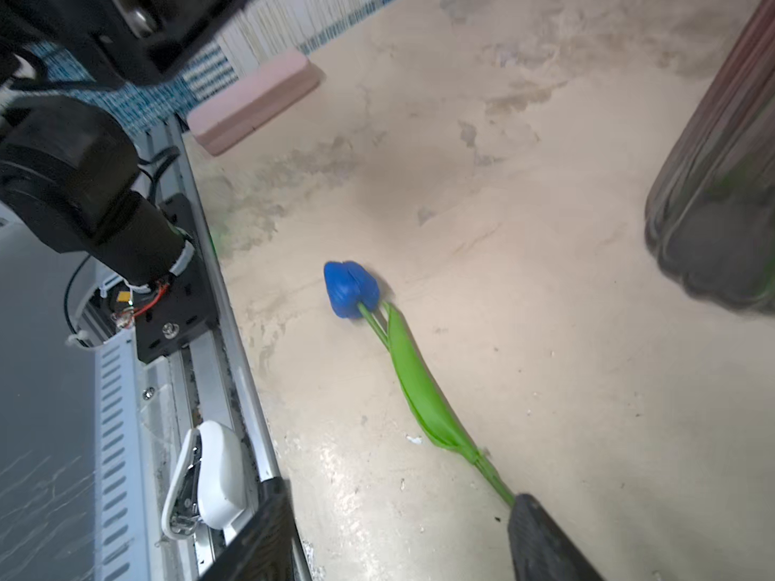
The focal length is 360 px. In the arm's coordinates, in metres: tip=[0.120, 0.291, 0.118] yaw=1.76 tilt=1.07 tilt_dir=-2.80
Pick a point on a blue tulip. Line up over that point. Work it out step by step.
Blue tulip: at (354, 289)
Spot straight below the gripper: (454, 540)
Offset right in the image ≈ -0.052 m
Offset up in the image ≈ 0.138 m
Image right, in the arm's axes = (cos(yaw), sin(yaw)) = (cos(1.76), sin(1.76)) = (-0.188, 0.982)
Image up, in the arm's axes = (-sin(yaw), cos(yaw)) = (-0.982, -0.188)
Move = offset right × image right + offset up × image up = -0.052 × (-0.188, 0.982) + 0.138 × (-0.982, -0.188) = (-0.126, -0.077) m
New position = tip + move = (0.120, 0.291) + (-0.126, -0.077) = (-0.006, 0.214) m
Distance to move = √((-0.126)² + (-0.077)²) = 0.148 m
Already lined up (within 0.02 m)? 0.148 ≥ 0.02, so no
